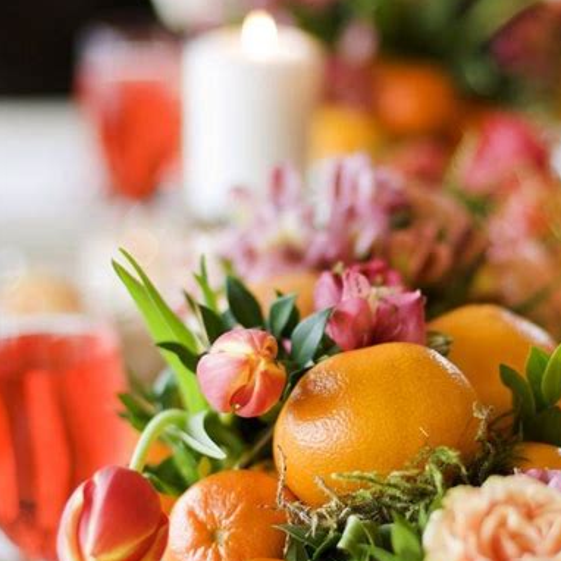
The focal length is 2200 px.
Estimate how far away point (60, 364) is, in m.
0.93
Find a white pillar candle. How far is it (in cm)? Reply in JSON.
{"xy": [244, 107], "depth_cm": 127.0}
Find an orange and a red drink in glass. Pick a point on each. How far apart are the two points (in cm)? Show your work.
Orange: pixel (370, 416), depth ≈ 78.1 cm
Red drink in glass: pixel (132, 106), depth ≈ 142.2 cm
Difference across the image ≈ 22.2 cm
Depth difference = 142.2 - 78.1 = 64.1 cm
Distance = √(difference across the image² + depth difference²) = √(22.2² + 64.1²) = 67.8 cm
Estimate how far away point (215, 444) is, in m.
0.82
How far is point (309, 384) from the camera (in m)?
0.79
